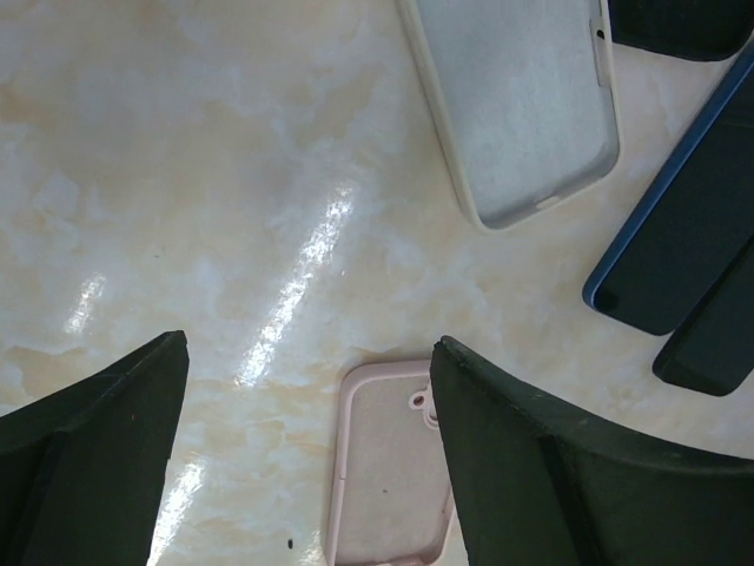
Operator: Which of these is nearer to the robot's fingertips: the phone at column 723, row 179 or the pink case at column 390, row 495?
Robot: pink case
